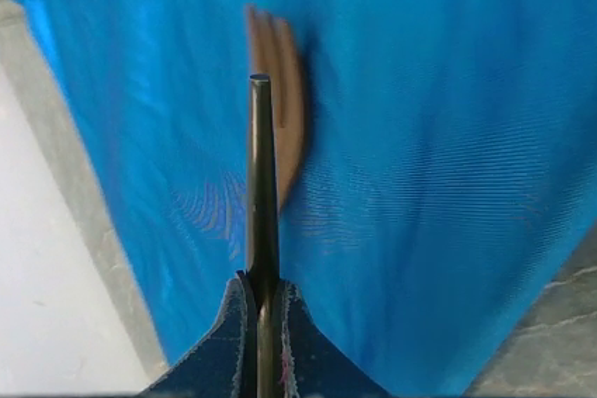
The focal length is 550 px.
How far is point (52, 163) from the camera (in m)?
0.443
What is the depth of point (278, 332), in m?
0.106
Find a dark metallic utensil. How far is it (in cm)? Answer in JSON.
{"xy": [260, 175], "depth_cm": 12.9}
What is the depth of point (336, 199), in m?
0.158
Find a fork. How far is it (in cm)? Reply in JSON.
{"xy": [287, 104], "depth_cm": 15.6}
